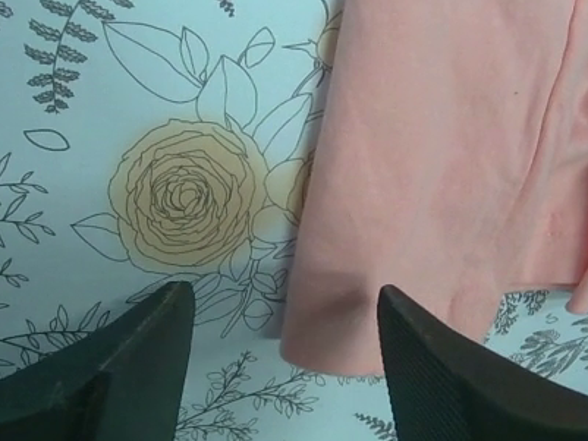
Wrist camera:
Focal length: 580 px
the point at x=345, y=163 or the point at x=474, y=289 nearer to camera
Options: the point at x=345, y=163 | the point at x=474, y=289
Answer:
the point at x=345, y=163
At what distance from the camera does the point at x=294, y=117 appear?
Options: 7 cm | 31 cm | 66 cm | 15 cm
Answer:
15 cm
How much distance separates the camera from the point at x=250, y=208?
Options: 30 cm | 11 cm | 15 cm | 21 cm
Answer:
15 cm
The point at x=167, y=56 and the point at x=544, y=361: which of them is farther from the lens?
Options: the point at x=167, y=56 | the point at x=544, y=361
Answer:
the point at x=544, y=361
